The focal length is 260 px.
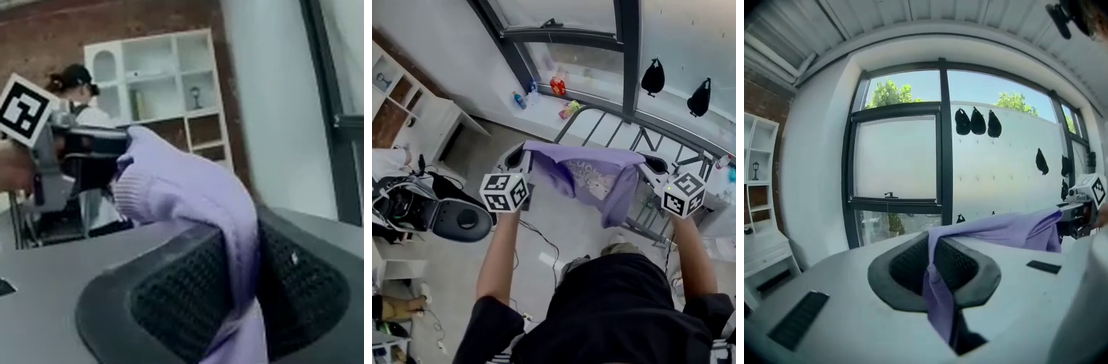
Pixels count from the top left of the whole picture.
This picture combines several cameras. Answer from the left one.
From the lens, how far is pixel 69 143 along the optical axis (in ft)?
1.078

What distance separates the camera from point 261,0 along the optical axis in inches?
40.57

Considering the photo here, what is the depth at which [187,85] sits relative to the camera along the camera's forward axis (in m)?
1.995

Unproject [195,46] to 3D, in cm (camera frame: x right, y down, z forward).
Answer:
(7.8, -103.8, 190.1)

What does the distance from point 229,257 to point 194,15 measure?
2.430 m

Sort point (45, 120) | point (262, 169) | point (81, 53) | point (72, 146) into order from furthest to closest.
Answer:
point (81, 53)
point (262, 169)
point (72, 146)
point (45, 120)

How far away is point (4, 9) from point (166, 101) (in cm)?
195.8

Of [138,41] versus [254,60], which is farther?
[138,41]

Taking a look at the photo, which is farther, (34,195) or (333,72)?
(333,72)

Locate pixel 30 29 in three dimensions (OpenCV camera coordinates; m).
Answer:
(-1.532, -1.307, 2.196)

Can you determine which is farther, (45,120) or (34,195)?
(34,195)

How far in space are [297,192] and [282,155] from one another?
0.681ft

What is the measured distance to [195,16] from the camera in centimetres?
204.2

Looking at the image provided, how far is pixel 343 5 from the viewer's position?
0.786 meters

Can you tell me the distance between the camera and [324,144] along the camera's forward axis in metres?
1.192

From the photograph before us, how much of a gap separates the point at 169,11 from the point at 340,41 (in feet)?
5.489

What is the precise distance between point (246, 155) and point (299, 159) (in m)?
1.061

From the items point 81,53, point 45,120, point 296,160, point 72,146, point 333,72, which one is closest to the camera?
point 45,120

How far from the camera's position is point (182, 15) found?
6.703ft

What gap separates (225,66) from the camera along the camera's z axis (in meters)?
2.159

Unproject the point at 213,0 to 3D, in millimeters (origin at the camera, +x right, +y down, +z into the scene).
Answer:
(225, -1593, 1993)

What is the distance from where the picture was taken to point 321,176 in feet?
4.062

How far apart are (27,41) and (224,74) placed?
1925 mm
